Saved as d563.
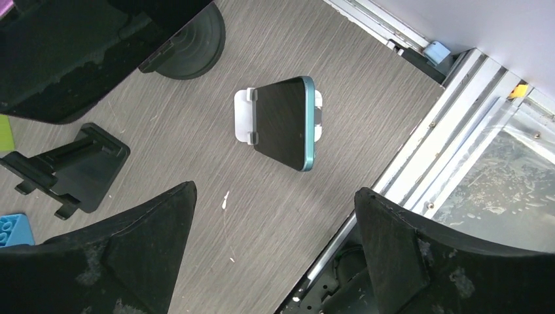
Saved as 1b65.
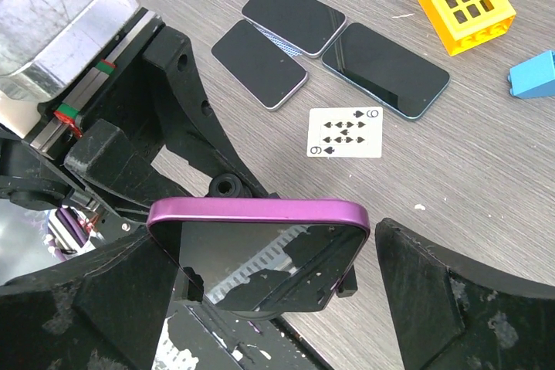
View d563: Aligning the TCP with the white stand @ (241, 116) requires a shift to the left.
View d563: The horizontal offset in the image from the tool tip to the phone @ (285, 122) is 8 mm right.
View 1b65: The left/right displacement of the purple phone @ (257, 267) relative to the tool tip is 8 mm left.
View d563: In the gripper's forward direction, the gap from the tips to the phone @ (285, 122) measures 93 mm.
